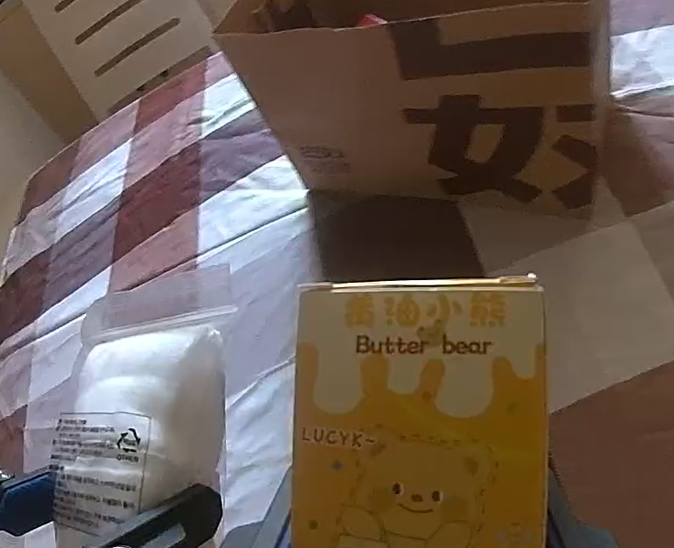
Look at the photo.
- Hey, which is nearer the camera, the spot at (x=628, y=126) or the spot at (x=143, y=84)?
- The spot at (x=628, y=126)
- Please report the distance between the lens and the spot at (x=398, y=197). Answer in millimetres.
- 400mm
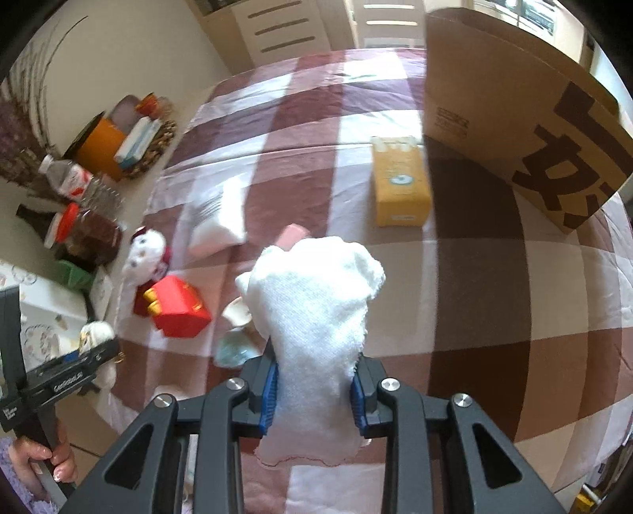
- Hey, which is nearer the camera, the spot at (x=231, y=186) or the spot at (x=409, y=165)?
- The spot at (x=409, y=165)
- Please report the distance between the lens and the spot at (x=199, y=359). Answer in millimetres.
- 233mm
